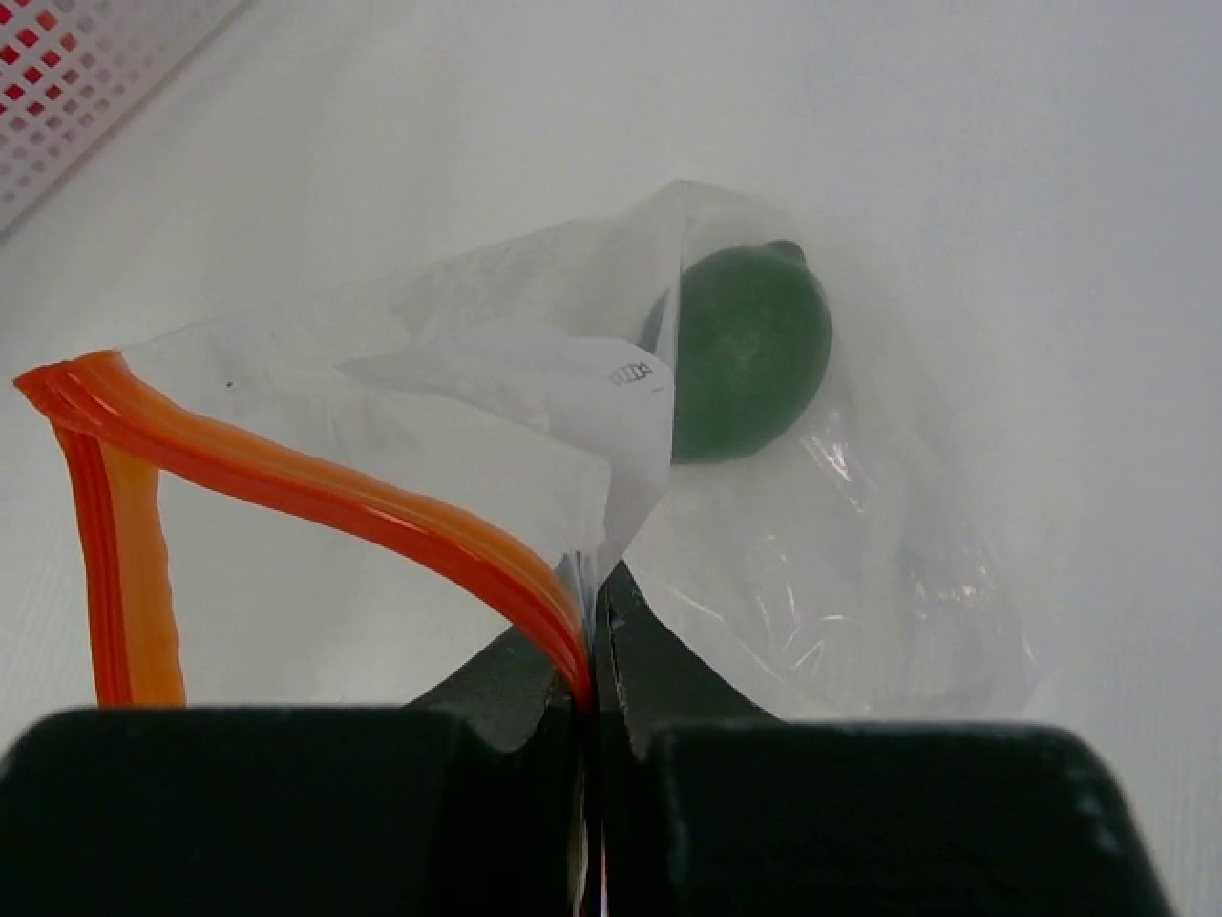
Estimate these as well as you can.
Input: Confirm or deny: the green ball is wider than 4.6 inches.
Output: No.
Input: Along the viewing direction, how far away is the green ball?
Output: 10.8 inches.
Input: Give me a length estimate for the green ball.
Output: 3.2 inches.
